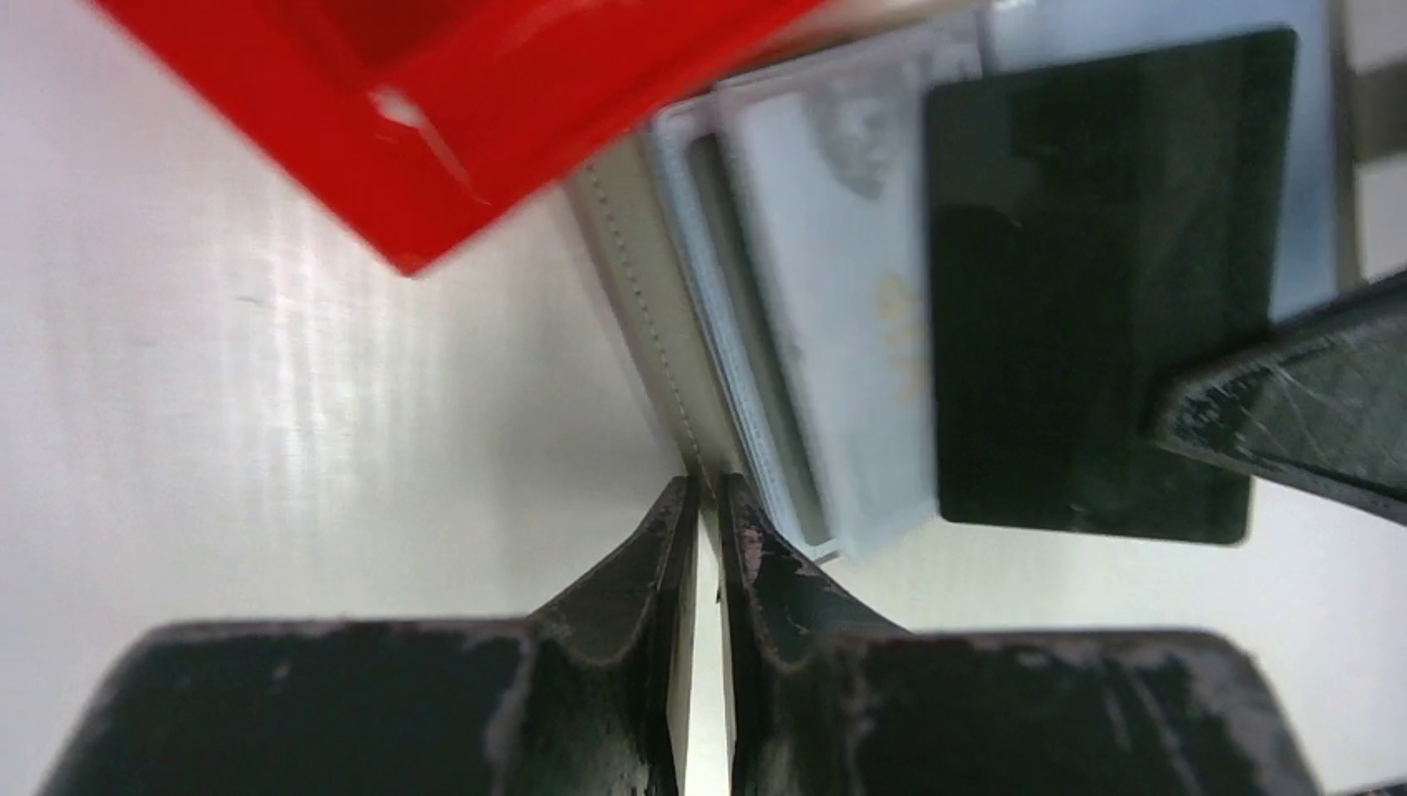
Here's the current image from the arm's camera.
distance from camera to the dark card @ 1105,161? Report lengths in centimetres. ~11.6 centimetres
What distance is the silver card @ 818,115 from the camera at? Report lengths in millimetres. ~117 millimetres
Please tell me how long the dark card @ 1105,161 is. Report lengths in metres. ~0.082 metres
